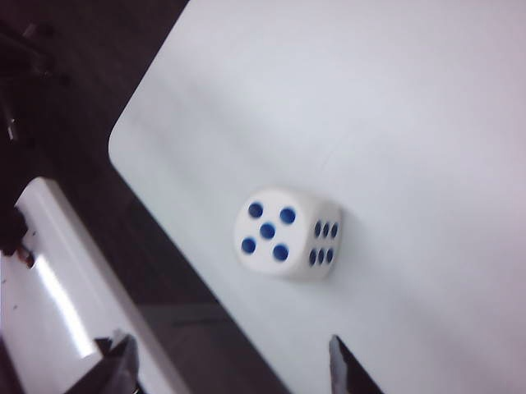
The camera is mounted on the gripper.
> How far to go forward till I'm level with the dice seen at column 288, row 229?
That'd be 18.8 cm.
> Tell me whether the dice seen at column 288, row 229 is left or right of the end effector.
The answer is right.
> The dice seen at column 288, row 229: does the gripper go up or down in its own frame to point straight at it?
Move the gripper down.
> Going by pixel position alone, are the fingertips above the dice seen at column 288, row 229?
No.
